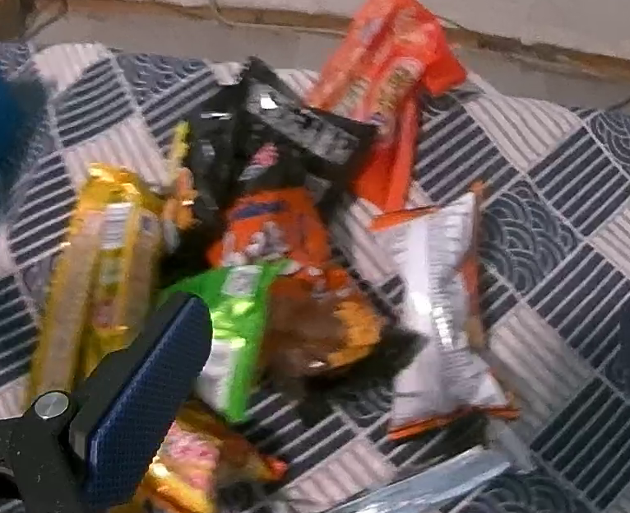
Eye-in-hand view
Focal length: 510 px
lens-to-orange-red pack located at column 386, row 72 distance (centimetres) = 33.8
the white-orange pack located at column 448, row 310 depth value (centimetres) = 27.2
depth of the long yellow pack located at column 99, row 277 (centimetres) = 30.7
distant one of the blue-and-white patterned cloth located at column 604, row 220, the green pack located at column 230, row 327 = blue-and-white patterned cloth
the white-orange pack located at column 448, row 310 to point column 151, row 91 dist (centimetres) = 28.8
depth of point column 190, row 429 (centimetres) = 25.6
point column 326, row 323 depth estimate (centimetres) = 26.2
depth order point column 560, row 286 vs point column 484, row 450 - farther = point column 560, row 286
